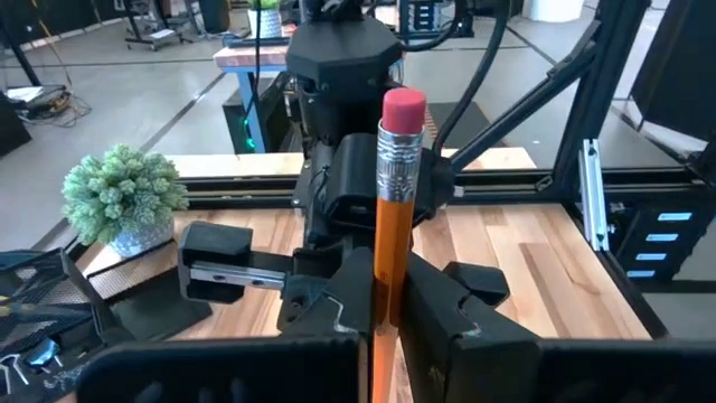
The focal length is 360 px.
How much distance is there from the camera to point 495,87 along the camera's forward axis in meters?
3.192

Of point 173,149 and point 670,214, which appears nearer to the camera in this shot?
point 670,214

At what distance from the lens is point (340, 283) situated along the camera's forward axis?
8.0cm

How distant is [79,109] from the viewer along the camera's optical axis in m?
3.409

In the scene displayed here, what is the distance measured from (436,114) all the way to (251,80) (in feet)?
5.324

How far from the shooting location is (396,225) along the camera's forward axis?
0.081 m

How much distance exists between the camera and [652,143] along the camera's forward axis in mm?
2428

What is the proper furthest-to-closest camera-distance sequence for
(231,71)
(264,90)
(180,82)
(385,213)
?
1. (180,82)
2. (264,90)
3. (231,71)
4. (385,213)

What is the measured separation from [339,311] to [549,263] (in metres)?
0.488

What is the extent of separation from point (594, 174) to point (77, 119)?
13.181 feet

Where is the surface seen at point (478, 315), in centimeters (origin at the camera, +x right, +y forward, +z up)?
(2.1, 6.6, -2.0)

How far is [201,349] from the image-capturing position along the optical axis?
34mm

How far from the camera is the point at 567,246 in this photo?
0.501m

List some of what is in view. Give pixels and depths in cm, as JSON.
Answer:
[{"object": "pencil", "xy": [394, 224], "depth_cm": 8.1}]

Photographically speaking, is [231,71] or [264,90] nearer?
[231,71]

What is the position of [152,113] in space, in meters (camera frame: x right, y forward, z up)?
(-1.855, 3.208, 0.809)

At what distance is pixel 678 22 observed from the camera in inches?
87.25

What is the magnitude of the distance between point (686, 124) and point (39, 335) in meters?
3.162
